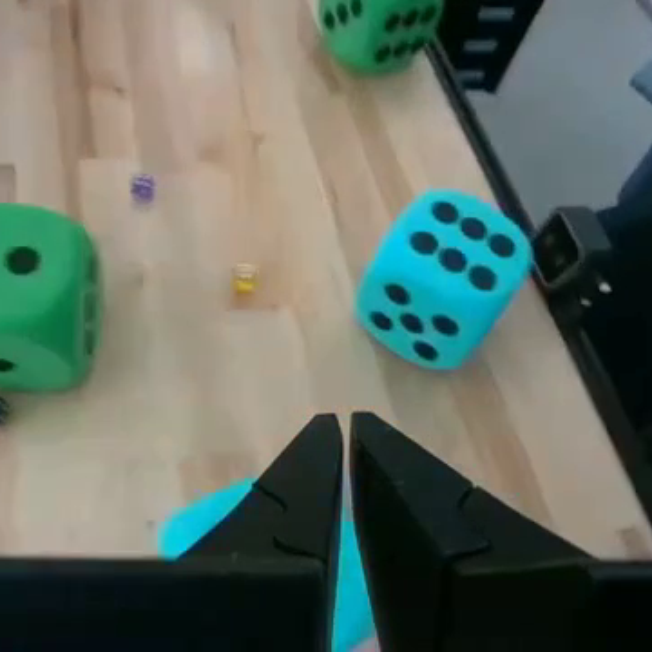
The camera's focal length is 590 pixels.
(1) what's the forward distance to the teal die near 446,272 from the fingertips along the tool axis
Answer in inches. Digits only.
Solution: 8.7
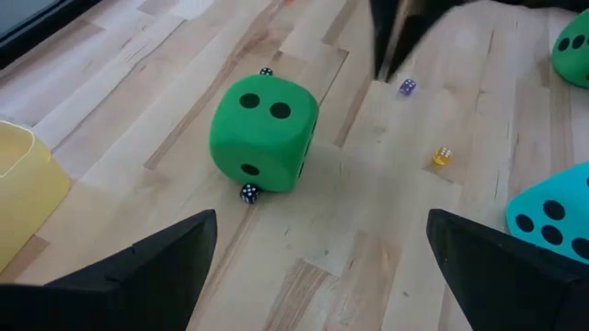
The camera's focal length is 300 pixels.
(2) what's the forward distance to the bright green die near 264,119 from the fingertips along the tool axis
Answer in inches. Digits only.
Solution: 5.4
